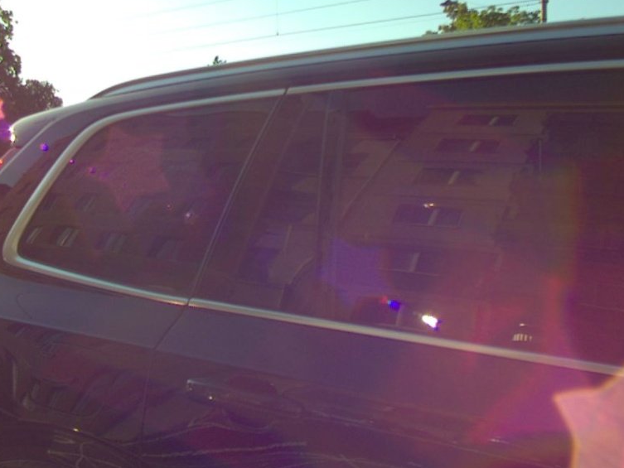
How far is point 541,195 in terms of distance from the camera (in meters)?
1.46

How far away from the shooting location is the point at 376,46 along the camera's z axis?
1.65 meters

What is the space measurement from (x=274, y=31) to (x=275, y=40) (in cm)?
6

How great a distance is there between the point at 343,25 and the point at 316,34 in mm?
112

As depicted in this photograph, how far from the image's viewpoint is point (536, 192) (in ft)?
4.56

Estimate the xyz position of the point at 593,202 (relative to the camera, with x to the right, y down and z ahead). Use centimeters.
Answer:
(40, -5, 132)

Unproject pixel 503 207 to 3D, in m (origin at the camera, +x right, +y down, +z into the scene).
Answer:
(0.31, -0.05, 1.50)

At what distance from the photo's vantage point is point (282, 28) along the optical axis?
1.84m

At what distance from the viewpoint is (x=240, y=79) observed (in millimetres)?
1750

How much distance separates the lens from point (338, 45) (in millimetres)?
1745

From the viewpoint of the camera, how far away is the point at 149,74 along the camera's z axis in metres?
1.98

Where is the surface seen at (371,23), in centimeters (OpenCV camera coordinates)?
(11, -40, 164)

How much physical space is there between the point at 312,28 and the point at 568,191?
561mm

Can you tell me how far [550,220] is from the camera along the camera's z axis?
59.6 inches

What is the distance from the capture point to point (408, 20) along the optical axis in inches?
63.7

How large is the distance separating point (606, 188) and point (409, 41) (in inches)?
18.8

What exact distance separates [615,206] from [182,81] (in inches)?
32.7

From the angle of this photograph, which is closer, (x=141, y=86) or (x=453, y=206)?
(x=453, y=206)

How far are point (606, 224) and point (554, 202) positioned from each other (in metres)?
0.12
